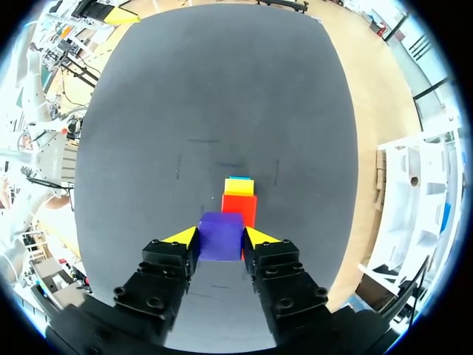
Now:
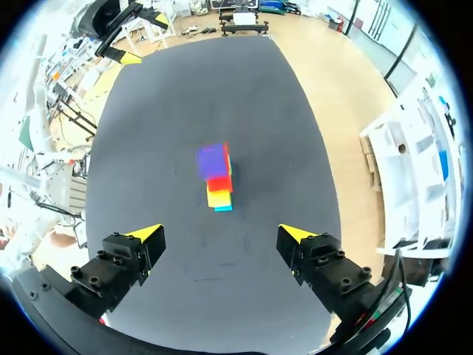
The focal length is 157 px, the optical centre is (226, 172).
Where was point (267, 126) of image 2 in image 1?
[303, 139]
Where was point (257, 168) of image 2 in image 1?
[280, 192]
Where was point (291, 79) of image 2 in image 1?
[340, 82]
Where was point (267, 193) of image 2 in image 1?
[283, 223]
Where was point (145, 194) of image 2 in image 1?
[140, 193]
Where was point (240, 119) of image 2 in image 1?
[273, 120]
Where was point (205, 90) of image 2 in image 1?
[233, 69]
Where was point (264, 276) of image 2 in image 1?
[256, 298]
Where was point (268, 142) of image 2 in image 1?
[301, 160]
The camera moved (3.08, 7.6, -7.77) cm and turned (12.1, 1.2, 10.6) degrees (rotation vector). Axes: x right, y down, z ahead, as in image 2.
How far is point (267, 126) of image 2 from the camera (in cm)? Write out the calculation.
Match in image 1: (303, 139)
Lens distortion: too large to triangulate
Depth by eye ≈ 34.3 cm
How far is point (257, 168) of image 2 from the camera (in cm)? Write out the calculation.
Match in image 1: (280, 192)
Lens distortion: small
Without the rotation = (280, 192) rotated by (-12.1, -1.2, -10.6) degrees = (285, 216)
Parallax in y = 216 − 168 = 48 px
Pixels from centre = 216 − 172 = 44 px
Depth = (focal length × move down − pixels from centre × move ahead) / parallax = (157 × 7.6 − 44 × (-7.77)) / 48 = (1193.2 − (-341.88)) / 48 = 1535.08 / 48 = 32.0 cm
